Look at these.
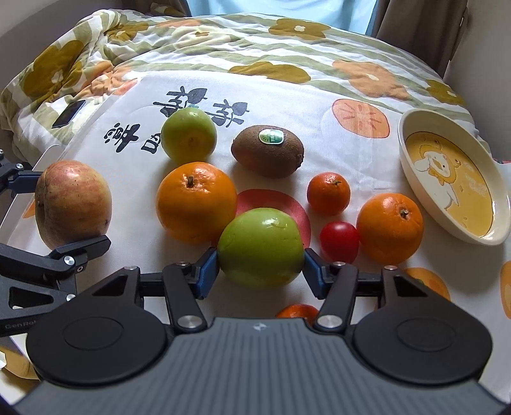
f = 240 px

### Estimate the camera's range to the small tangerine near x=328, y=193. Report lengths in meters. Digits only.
0.18

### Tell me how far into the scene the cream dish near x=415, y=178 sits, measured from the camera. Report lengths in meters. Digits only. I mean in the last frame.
0.19

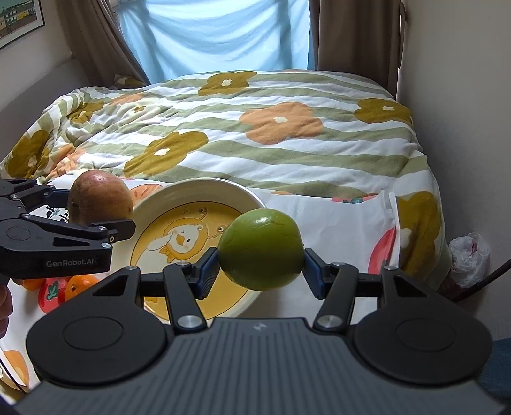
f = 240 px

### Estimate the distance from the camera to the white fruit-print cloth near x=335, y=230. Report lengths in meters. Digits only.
0.27

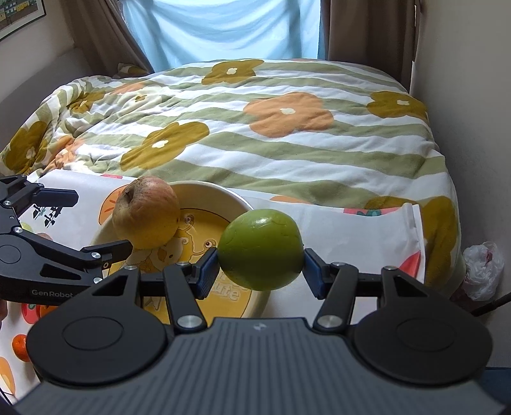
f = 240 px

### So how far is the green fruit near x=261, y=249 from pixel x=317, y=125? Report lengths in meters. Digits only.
0.61

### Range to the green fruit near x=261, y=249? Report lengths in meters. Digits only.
0.12

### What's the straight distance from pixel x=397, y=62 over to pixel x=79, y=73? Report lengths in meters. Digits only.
2.04

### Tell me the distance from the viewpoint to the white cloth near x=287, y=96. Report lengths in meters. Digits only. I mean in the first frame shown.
0.29

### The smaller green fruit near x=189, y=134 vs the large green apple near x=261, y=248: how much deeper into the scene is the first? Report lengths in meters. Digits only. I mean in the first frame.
0.07

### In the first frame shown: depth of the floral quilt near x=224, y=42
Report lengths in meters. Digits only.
0.81

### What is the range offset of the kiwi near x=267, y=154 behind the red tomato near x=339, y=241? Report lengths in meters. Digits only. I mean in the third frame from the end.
0.03

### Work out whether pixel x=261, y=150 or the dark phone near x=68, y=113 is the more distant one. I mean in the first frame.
dark phone near x=68, y=113

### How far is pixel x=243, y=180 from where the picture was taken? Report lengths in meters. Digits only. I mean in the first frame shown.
0.22

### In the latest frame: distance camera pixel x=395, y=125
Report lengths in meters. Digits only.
0.60

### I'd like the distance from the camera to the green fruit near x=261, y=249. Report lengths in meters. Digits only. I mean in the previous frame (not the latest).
0.12

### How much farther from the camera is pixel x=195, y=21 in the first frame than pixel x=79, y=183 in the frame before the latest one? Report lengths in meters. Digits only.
0.72

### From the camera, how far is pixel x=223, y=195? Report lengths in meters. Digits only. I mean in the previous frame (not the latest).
0.30

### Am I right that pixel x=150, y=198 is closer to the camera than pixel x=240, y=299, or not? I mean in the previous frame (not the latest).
No.

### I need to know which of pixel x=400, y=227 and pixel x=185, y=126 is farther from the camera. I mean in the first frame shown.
pixel x=185, y=126

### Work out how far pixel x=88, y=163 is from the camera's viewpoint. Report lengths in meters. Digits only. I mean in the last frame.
0.73

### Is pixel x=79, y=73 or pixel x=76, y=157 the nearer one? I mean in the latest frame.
pixel x=76, y=157

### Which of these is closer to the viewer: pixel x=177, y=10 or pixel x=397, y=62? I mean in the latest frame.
pixel x=397, y=62

